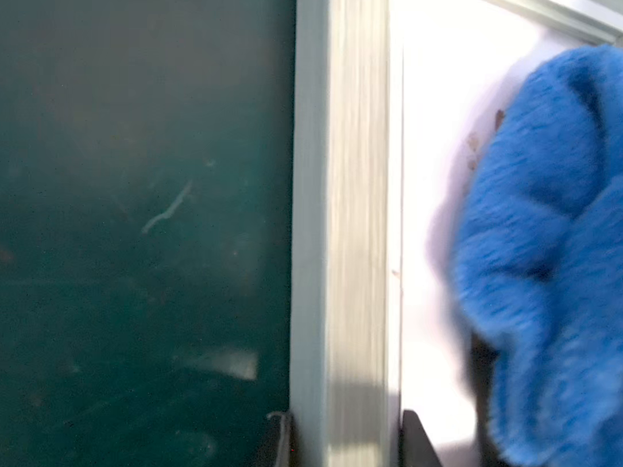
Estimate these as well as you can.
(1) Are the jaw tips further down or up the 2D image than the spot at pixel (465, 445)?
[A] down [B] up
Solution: [B]
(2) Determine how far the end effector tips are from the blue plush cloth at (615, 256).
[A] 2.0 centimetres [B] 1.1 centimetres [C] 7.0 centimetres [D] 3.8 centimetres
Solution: [C]
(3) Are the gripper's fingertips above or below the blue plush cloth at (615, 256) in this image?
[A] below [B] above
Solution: [A]
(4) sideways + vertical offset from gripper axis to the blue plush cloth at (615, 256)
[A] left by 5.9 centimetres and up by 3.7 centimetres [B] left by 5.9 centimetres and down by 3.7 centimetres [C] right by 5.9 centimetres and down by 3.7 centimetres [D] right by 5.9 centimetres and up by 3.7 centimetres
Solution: [D]
